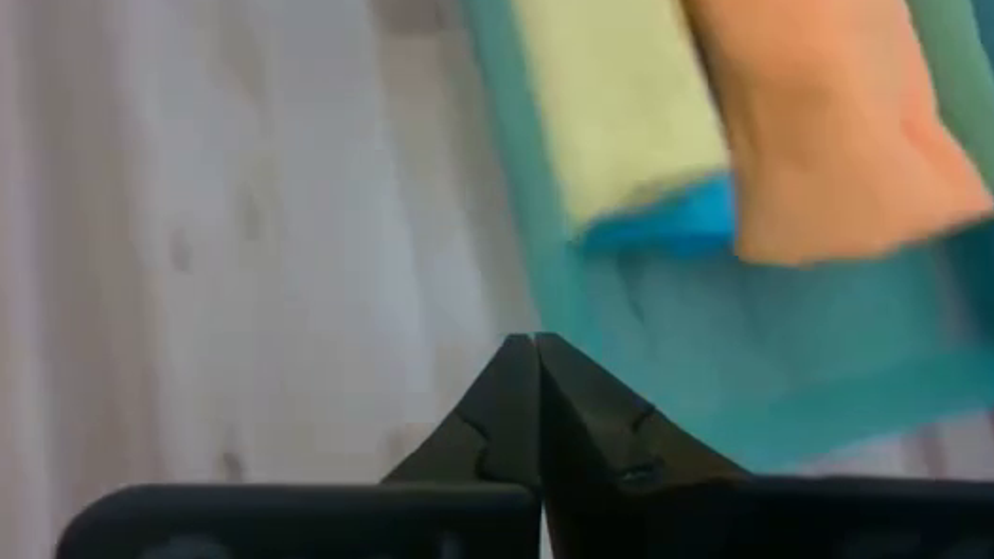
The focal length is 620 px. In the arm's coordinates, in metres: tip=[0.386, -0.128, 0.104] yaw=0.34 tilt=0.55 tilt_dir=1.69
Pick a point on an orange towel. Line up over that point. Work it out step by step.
Orange towel: at (858, 182)
Where the gripper would land: (452, 356)
Gap right in the image ≈ 0.132 m
Gap up in the image ≈ 0.059 m
Image right, in the arm's axes = (cos(yaw), sin(yaw)) = (cos(0.34), sin(0.34)) = (0.943, 0.333)
Image up, in the arm's axes = (-sin(yaw), cos(yaw)) = (-0.333, 0.943)
Move = gap right × image right + gap up × image up = 0.132 × (0.943, 0.333) + 0.059 × (-0.333, 0.943) = (0.105, 0.100) m
New position = tip + move = (0.386, -0.128) + (0.105, 0.100) = (0.491, -0.028) m
Distance to move = √(0.105² + 0.100²) = 0.145 m
Already lined up (within 0.02 m)? 0.145 ≥ 0.02, so no
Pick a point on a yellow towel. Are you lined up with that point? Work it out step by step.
Yellow towel: at (637, 144)
Where the gripper would land: (452, 356)
Gap right in the image ≈ 0.048 m
Gap up in the image ≈ 0.063 m
Image right, in the arm's axes = (cos(yaw), sin(yaw)) = (cos(0.34), sin(0.34)) = (0.943, 0.333)
Image up, in the arm's axes = (-sin(yaw), cos(yaw)) = (-0.333, 0.943)
Move = gap right × image right + gap up × image up = 0.048 × (0.943, 0.333) + 0.063 × (-0.333, 0.943) = (0.024, 0.075) m
New position = tip + move = (0.386, -0.128) + (0.024, 0.075) = (0.410, -0.053) m
Distance to move = √(0.024² + 0.075²) = 0.079 m
Lined up (within 0.02 m)? 0.079 ≥ 0.02, so no
